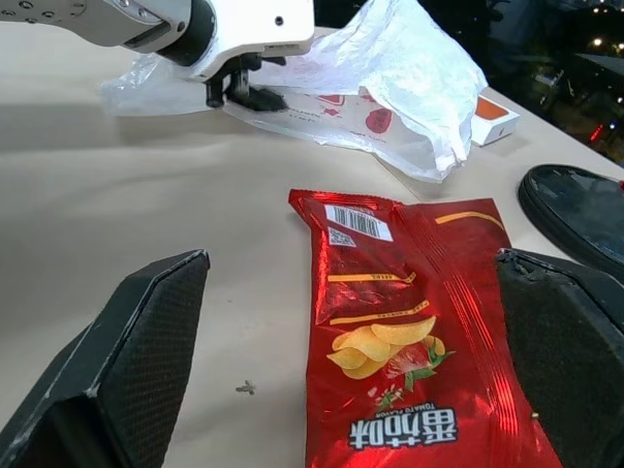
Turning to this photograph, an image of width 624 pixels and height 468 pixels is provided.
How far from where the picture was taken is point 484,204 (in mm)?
265

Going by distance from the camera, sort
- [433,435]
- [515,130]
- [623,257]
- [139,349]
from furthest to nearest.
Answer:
[515,130], [623,257], [433,435], [139,349]

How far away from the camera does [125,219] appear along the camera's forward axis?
0.244 metres

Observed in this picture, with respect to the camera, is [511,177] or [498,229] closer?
[498,229]

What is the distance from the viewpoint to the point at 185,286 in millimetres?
86

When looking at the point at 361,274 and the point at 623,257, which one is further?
the point at 623,257

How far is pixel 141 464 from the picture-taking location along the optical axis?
6.4 cm

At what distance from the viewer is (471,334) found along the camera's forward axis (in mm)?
180

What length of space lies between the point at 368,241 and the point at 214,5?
0.638ft

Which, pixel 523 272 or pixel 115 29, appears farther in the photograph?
pixel 115 29

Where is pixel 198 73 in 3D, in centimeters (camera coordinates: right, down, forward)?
(-8.3, -11.7, 29.5)

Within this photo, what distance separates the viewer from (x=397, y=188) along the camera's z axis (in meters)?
0.344

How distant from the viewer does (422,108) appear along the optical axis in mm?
321

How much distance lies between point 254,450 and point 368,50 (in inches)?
14.02

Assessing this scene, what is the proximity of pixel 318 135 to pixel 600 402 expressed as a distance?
0.335 meters

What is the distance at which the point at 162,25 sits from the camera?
24.2cm

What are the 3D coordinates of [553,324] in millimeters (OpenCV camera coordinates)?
(44, 17, 74)

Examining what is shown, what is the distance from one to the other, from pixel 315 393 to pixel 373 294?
55 mm

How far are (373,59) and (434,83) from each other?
0.071m

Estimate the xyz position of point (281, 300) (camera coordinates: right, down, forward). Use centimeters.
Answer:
(-1.7, 3.6, 22.6)

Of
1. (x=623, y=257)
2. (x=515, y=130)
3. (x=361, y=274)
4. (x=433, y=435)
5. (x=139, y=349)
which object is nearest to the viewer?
(x=139, y=349)

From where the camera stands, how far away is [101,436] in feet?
0.187

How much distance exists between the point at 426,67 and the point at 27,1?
0.915ft
